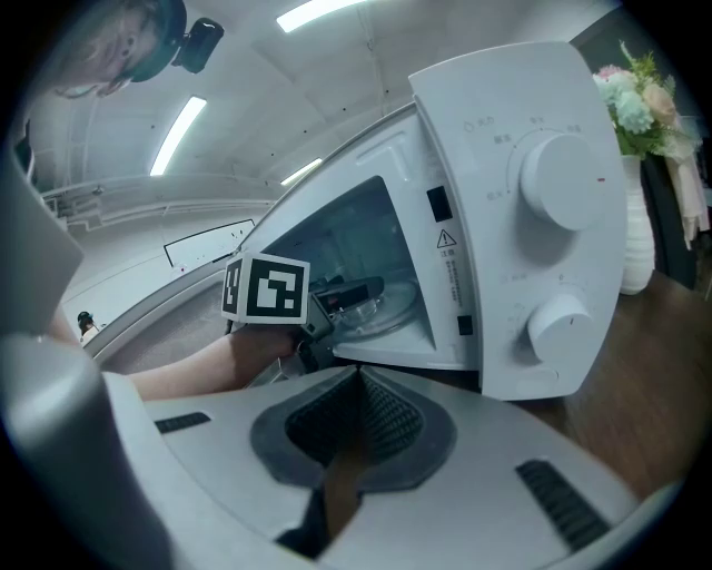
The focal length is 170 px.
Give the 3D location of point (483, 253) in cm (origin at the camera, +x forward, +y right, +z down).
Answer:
(7.8, 6.7, -1.7)

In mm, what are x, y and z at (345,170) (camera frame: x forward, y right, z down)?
(120, -11, -91)

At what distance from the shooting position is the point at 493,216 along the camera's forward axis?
0.066 metres

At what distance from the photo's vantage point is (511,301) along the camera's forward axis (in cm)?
7.7

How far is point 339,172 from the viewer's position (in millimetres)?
122

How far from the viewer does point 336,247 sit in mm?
488

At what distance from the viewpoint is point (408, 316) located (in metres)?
0.240

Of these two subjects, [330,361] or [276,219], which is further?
[330,361]

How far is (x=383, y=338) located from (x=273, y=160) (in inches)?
221.49

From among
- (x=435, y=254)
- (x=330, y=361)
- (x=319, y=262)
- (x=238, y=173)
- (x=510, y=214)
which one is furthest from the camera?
(x=238, y=173)

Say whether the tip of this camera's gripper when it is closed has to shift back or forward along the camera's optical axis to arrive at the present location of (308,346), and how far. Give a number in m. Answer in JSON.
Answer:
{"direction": "forward", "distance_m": 0.085}

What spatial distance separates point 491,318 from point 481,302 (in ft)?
0.047

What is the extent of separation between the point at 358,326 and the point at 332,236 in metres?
0.308

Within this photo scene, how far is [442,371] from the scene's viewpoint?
0.601 ft

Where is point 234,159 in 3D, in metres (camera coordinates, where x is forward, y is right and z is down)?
(2.884, -2.962, -2.958)

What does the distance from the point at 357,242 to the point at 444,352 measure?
0.370 metres

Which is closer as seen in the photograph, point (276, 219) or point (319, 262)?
point (276, 219)

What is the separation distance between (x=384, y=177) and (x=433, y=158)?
37mm

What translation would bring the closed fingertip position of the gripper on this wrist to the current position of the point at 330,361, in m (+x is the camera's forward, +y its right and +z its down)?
(0.106, -0.031, 0.050)

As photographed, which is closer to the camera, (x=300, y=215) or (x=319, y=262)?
(x=300, y=215)

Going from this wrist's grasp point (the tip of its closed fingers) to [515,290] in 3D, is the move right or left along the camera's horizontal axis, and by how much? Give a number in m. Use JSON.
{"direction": "right", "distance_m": 0.094}

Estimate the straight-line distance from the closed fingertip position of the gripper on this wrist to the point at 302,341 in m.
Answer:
0.104

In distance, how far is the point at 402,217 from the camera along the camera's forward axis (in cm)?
11.9

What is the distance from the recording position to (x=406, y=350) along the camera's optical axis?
0.623ft

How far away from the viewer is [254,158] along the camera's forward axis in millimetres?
3304

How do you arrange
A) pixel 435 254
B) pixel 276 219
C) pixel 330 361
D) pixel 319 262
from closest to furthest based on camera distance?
pixel 435 254 → pixel 276 219 → pixel 330 361 → pixel 319 262

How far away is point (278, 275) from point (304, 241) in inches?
11.13
